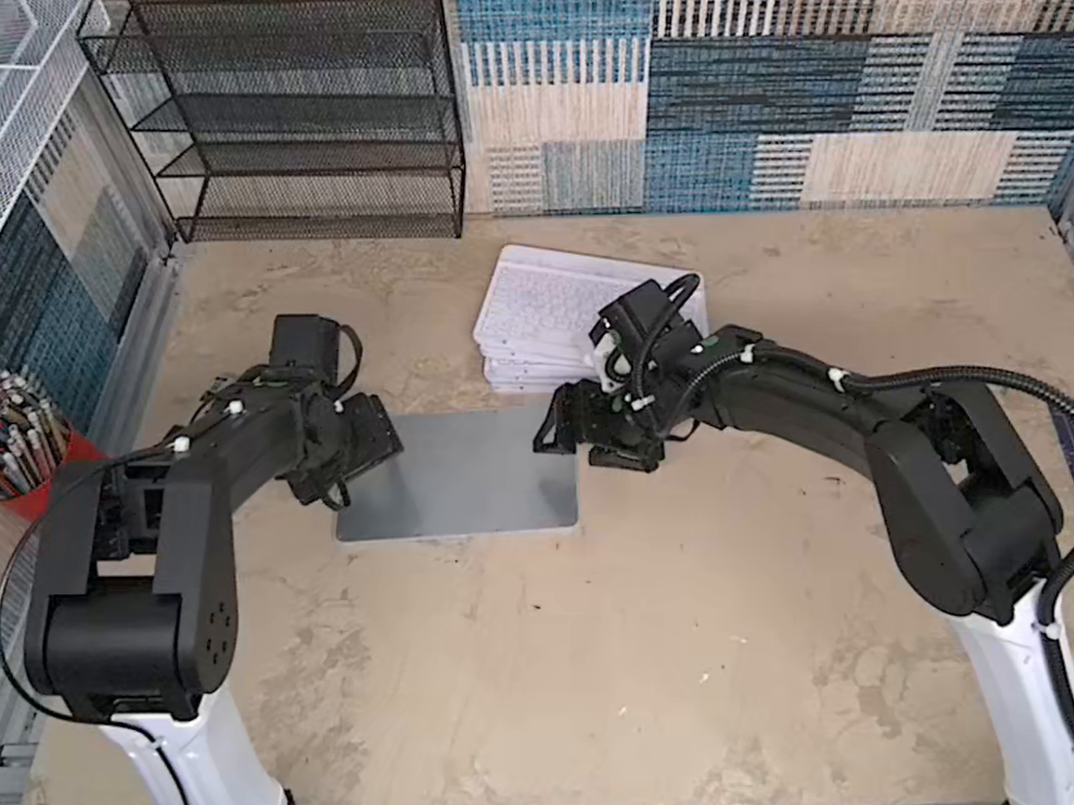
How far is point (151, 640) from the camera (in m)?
0.494
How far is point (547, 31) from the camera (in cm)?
106.4
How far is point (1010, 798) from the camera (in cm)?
67.4
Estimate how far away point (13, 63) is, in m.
0.909
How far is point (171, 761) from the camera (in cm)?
54.8
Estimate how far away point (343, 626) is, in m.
0.901
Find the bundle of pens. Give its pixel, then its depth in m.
(4, 434), 0.834 m
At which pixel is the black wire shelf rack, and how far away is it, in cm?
(264, 95), 112.0 cm
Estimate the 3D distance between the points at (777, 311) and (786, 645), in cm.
40.3
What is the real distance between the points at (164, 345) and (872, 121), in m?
0.899
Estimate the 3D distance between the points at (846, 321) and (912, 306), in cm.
8.3
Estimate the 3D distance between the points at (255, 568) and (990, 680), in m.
0.676
